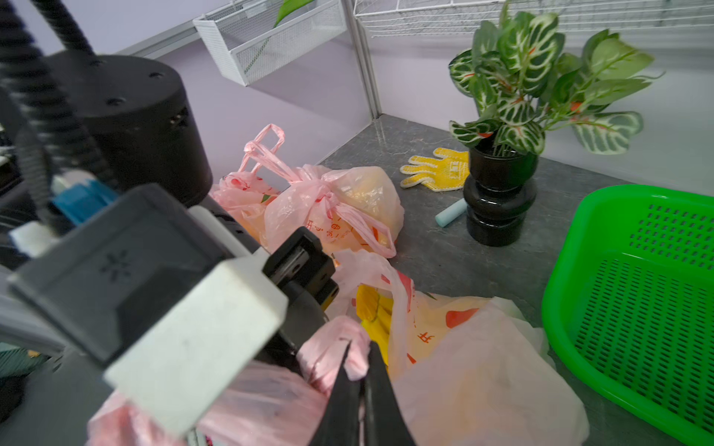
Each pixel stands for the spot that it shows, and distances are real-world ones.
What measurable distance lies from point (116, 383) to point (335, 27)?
0.651 metres

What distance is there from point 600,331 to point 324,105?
764 mm

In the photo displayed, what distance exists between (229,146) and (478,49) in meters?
0.585

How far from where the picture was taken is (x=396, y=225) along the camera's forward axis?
46.3cm

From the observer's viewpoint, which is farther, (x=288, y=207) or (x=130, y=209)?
(x=288, y=207)

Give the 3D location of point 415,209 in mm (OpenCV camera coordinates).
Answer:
(122, -15, 541)

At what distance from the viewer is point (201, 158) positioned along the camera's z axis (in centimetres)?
12.6

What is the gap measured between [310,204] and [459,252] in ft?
0.897

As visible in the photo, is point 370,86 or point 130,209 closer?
point 130,209

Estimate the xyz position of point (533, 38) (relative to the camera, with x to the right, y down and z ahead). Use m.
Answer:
(0.156, -0.149, 0.223)

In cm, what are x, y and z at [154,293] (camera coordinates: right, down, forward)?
(-4.3, 1.5, 5.2)

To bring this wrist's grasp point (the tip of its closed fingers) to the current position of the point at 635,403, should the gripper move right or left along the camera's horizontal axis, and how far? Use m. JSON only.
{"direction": "right", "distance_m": 0.233}

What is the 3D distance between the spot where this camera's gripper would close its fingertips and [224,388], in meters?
0.054

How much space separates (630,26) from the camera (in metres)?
0.270

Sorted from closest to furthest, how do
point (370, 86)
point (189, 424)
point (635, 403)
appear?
point (189, 424)
point (635, 403)
point (370, 86)

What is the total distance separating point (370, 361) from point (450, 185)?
1.702 feet

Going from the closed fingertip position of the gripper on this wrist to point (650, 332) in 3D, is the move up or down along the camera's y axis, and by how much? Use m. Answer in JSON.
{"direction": "down", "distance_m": 0.082}

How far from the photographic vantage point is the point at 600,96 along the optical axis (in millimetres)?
232

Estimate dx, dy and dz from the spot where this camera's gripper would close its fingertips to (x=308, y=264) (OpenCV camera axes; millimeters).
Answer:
(-30, -25, 50)

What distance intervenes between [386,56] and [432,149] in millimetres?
298

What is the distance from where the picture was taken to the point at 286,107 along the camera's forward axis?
2.291ft

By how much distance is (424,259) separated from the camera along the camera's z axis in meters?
0.458

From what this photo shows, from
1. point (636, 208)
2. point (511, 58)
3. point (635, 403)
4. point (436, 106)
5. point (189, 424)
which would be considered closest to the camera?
point (189, 424)

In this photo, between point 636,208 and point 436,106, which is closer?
point 636,208

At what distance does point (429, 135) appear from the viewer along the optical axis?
699 millimetres

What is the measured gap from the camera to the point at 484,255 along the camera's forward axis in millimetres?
432

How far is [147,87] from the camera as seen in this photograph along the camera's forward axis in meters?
0.099
